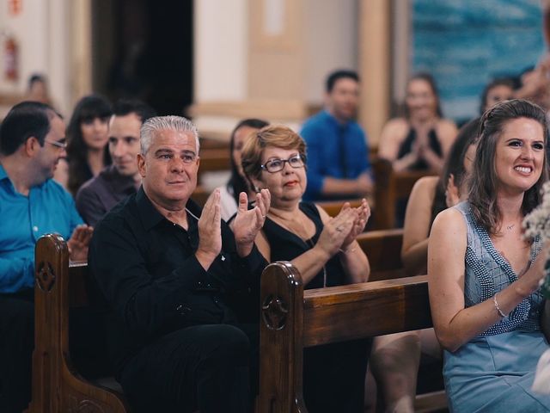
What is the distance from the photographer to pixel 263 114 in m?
12.4

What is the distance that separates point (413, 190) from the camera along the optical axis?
5.83 meters

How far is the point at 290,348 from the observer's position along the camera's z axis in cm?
402

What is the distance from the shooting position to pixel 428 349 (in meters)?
5.47

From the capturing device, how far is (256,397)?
4.29 m

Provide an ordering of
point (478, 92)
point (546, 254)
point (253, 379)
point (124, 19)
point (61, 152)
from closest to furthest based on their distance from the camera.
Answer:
point (546, 254) < point (253, 379) < point (61, 152) < point (478, 92) < point (124, 19)

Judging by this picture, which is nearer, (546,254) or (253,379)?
(546,254)

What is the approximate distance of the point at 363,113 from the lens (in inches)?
476

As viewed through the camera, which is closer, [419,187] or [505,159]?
[505,159]

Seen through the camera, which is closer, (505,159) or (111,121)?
(505,159)

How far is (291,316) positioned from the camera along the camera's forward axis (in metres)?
4.00

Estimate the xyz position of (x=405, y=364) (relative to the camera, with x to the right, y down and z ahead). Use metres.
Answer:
(0.45, 0.55, 4.94)

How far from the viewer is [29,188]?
18.1 ft

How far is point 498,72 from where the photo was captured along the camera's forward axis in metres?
11.0

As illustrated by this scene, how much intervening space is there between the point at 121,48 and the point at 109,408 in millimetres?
18703

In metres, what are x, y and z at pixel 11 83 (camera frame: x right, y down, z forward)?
(-3.93, -1.83, 21.17)

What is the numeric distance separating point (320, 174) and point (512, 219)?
4.70 m

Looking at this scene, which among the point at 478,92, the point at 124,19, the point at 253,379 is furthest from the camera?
the point at 124,19

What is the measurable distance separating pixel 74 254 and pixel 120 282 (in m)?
0.98

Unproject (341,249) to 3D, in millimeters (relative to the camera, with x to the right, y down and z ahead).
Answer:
(240, 157, 5121)

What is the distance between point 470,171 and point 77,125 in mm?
2997

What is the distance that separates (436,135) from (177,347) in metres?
5.48

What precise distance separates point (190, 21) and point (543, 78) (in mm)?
15722
